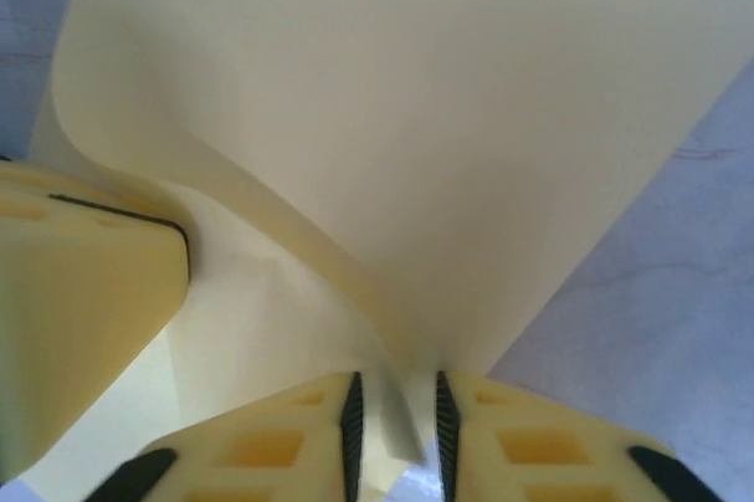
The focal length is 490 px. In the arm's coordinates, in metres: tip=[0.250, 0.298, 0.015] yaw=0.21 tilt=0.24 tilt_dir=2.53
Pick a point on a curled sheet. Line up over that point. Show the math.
Curled sheet: pixel (460, 90)
Where the gripper would land: (402, 384)
Offset right in the picture ≈ 0.010 m
Offset up in the picture ≈ 0.056 m
Picture right, in the arm's axes = (cos(yaw), sin(yaw)) = (cos(0.21), sin(0.21)) = (0.978, 0.208)
Picture up, in the arm's axes = (-sin(yaw), cos(yaw)) = (-0.208, 0.978)
Move = offset right * picture right + offset up * picture up = 0.010 * (0.978, 0.208) + 0.056 * (-0.208, 0.978) = (-0.002, 0.057) m
Target = tip + move = (0.250, 0.298) + (-0.002, 0.057) = (0.248, 0.355) m
Length of the move = sqrt((-0.002)^2 + 0.057^2) = 0.057 m
Lined up to begin with (within 0.02 m)? 0.057 >= 0.02, so no
